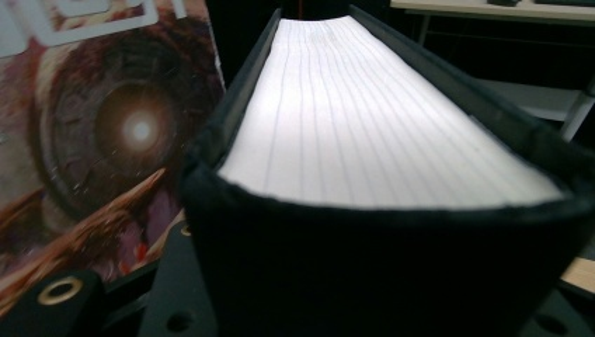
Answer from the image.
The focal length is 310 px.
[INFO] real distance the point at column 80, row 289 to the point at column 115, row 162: 11cm.
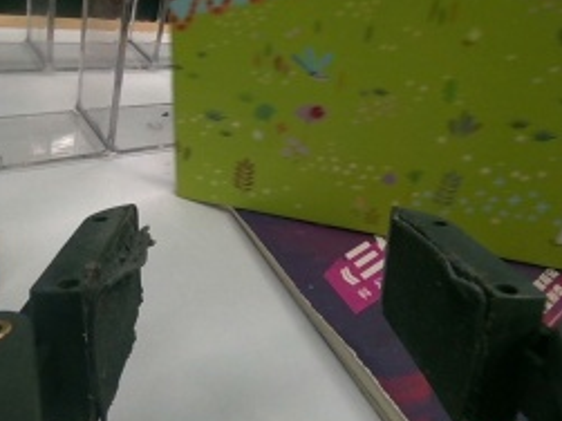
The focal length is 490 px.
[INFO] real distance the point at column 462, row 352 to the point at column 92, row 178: 20cm.
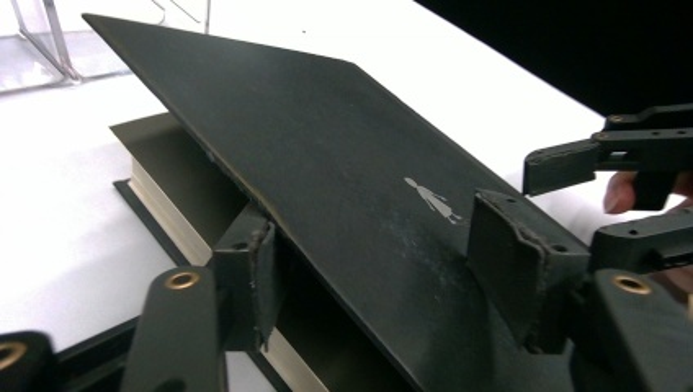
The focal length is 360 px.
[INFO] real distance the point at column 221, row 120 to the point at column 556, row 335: 9cm.
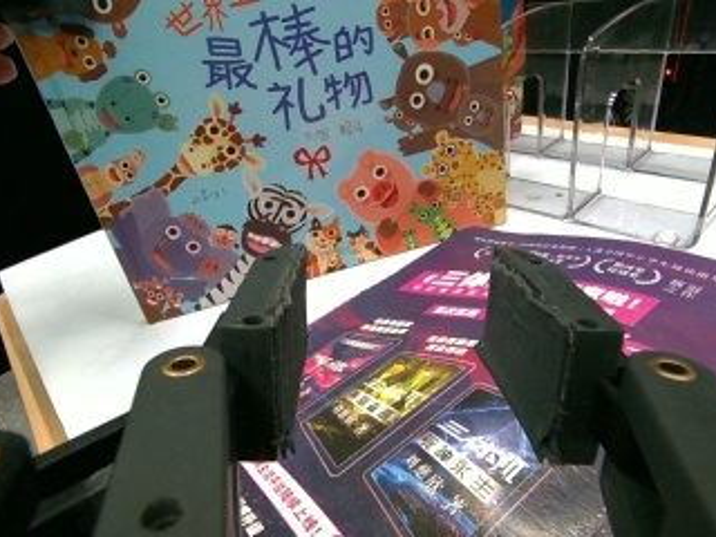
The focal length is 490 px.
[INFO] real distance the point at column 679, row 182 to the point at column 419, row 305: 26cm.
